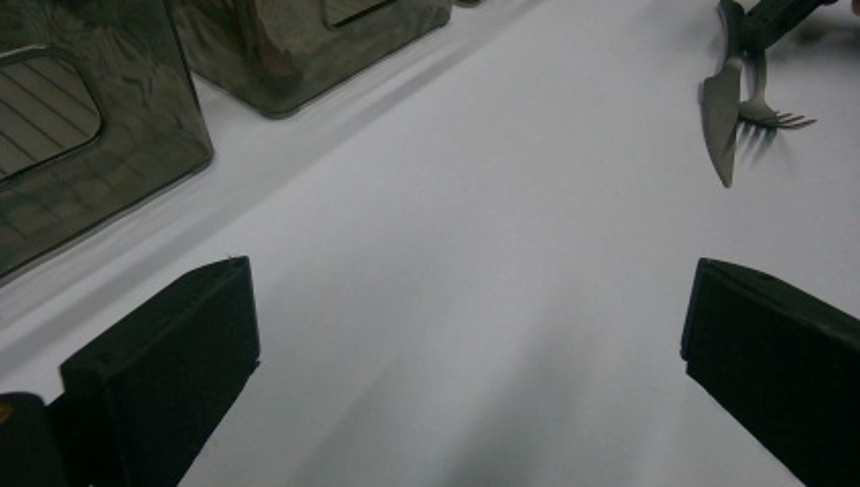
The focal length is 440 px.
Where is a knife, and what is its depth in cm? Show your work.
Pixel: (721, 88)
Edge pixels: (702, 91), (739, 94)
Apparent span = sqrt((739 - 702)**2 + (94 - 91)**2) = 37 px
Real span ~ 2.3 cm
Depth = focal length * real span / apparent span = 440 * 2.3 / 37 = 27.4 cm
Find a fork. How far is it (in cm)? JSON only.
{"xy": [757, 112], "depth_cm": 25.4}
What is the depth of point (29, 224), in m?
0.139
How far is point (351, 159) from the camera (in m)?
0.200
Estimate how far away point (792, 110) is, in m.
0.266
